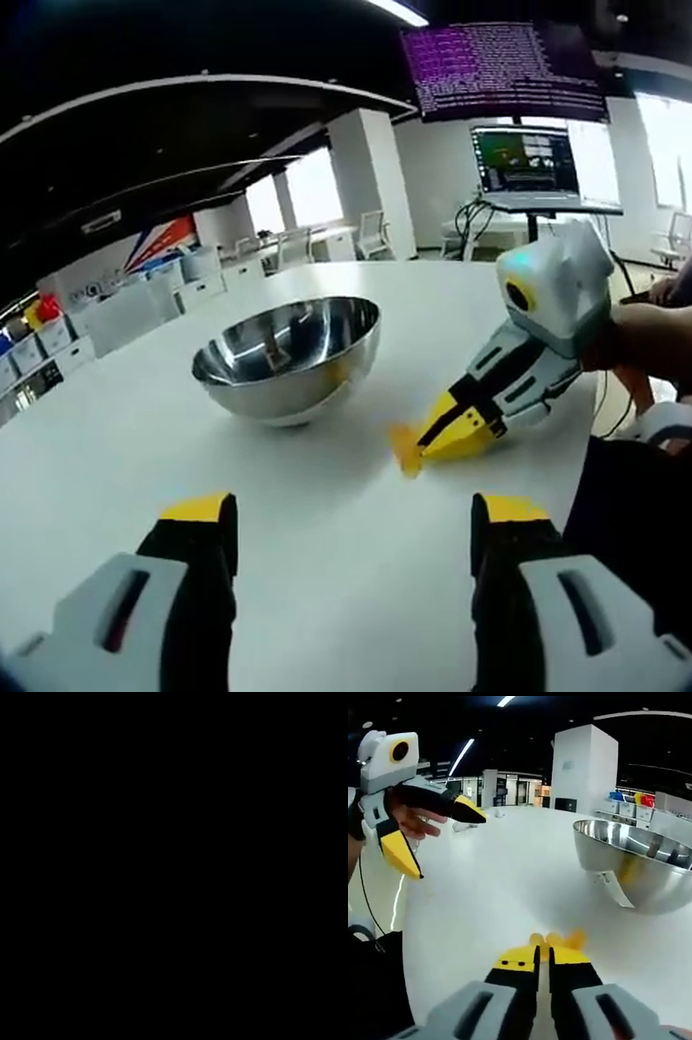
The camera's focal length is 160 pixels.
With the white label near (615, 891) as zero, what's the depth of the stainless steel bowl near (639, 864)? -1.3 inches.
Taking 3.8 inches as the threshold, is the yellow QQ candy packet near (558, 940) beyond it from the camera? Yep.
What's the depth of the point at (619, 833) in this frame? 8.5 inches.
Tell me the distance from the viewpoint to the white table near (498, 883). 9.2 inches.
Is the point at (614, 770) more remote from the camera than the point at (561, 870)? Yep.
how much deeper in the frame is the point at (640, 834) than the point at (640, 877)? 4.3 inches.
